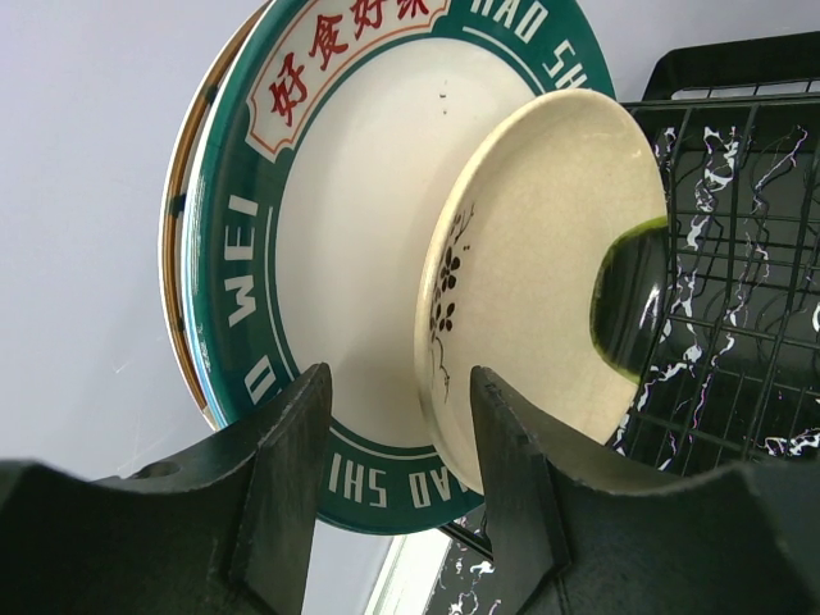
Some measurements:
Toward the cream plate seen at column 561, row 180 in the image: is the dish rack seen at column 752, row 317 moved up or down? up
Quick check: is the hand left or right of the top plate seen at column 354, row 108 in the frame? right
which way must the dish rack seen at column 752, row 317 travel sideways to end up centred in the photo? left
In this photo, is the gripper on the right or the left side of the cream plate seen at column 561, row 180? left
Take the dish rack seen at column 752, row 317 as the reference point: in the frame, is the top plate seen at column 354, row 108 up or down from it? up
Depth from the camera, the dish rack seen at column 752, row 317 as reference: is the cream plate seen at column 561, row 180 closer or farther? closer
